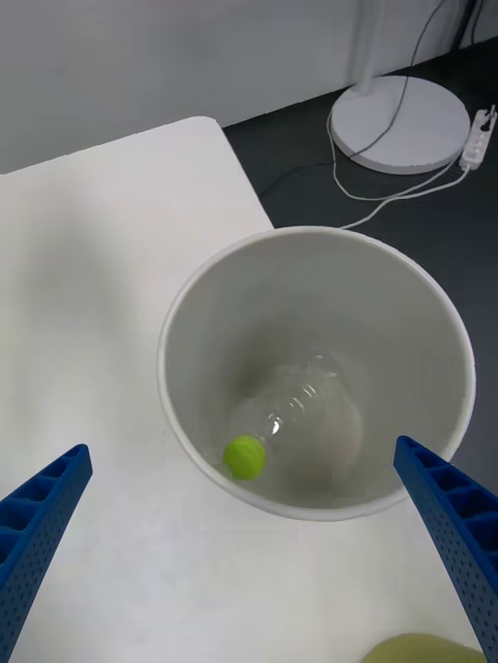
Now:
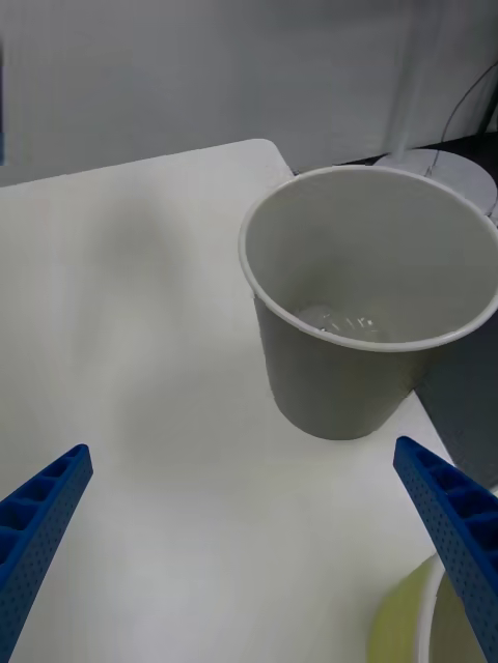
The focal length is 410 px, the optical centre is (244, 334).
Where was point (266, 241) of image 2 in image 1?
[196, 330]
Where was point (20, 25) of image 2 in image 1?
out of view
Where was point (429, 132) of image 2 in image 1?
[396, 55]
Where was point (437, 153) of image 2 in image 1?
[406, 81]
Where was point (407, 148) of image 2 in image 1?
[374, 76]
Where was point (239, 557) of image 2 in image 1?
[207, 640]
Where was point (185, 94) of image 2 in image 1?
[116, 37]
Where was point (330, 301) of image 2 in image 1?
[285, 345]
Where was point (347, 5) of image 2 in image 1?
out of view
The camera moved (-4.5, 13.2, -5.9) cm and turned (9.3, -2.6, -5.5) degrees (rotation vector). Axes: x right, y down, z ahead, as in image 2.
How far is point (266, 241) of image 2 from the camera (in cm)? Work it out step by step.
Match in image 1: (196, 330)
Lens distortion: small
Corrected for the turn = (196, 330) rotated by (-9.3, 2.6, 5.5) degrees = (212, 393)
Shift in y = 393 - 241 = 152 px
Pixels from centre = 393 - 334 = 59 px
Depth = (focal length * move down - pixels from centre * move ahead) / shift = (410 * 13.2 - 59 * (-5.9)) / 152 = (5412 - (-348.1)) / 152 = 5760.1 / 152 = 37.9 cm
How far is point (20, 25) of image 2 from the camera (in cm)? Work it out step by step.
Match in image 1: out of view, so can't triangulate
Estimated depth ~ 123.2 cm
